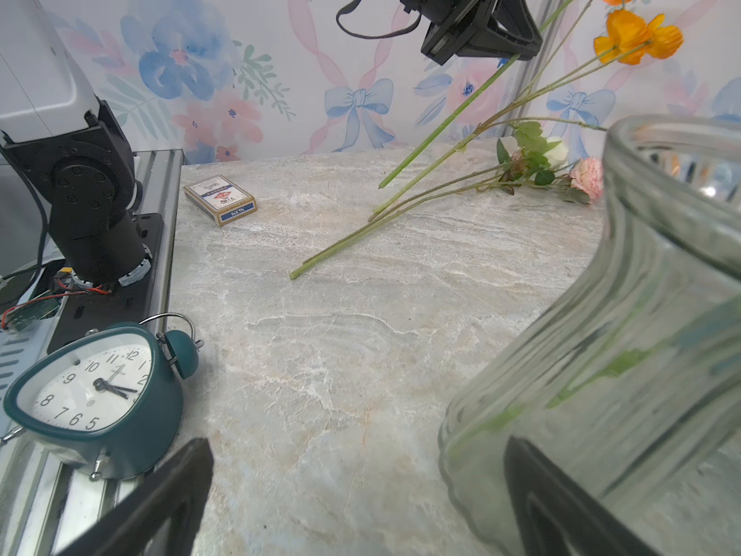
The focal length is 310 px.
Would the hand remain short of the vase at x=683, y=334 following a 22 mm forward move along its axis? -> no
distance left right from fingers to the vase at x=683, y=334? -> 93 mm to the right
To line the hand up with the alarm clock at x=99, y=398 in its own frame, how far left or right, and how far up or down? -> 166 mm to the left; 70 mm down
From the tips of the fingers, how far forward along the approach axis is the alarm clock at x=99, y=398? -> 89 mm
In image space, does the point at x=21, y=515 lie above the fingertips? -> no
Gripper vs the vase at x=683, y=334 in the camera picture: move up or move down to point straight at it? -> up
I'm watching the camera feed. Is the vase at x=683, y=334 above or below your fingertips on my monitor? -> above
